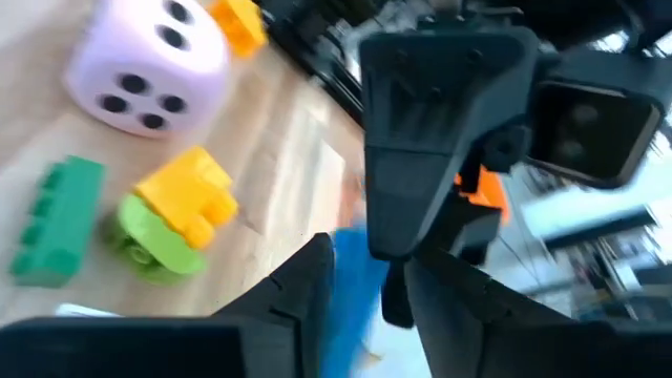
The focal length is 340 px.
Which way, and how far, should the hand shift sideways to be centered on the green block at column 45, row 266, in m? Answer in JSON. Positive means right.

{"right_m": -0.147}

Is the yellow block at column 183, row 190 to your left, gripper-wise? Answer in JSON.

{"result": true}

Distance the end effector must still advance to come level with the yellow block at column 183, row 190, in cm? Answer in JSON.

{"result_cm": 11.8}

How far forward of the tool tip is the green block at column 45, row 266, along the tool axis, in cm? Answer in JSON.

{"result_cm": 4.1}

